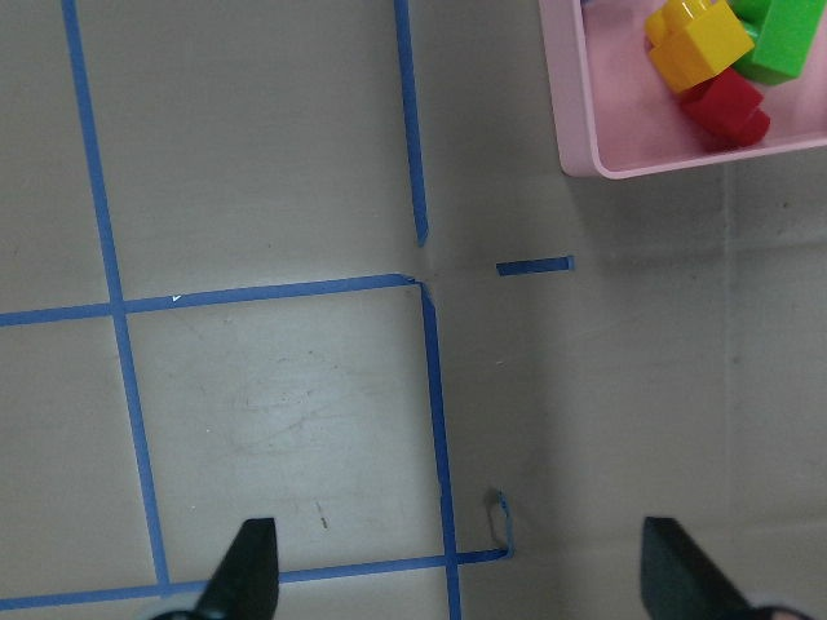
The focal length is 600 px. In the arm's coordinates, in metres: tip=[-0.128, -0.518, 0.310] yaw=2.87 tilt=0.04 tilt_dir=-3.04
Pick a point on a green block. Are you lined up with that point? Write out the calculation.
Green block: at (782, 26)
Going straight down, the gripper lands at: (420, 346)
Error right in the picture ≈ 0.255 m
Error up in the picture ≈ 0.226 m
Picture right, in the arm's axes = (cos(yaw), sin(yaw)) = (cos(2.87), sin(2.87)) = (-0.963, 0.268)
Picture up, in the arm's axes = (-sin(yaw), cos(yaw)) = (-0.268, -0.963)
Move = error right × picture right + error up × picture up = 0.255 × (-0.963, 0.268) + 0.226 × (-0.268, -0.963) = (-0.306, -0.149) m
Target = tip + move = (-0.128, -0.518) + (-0.306, -0.149) = (-0.434, -0.667) m
Distance to move = √((-0.306)² + (-0.149)²) = 0.340 m
Lined up (within 0.02 m)? 0.340 ≥ 0.02, so no
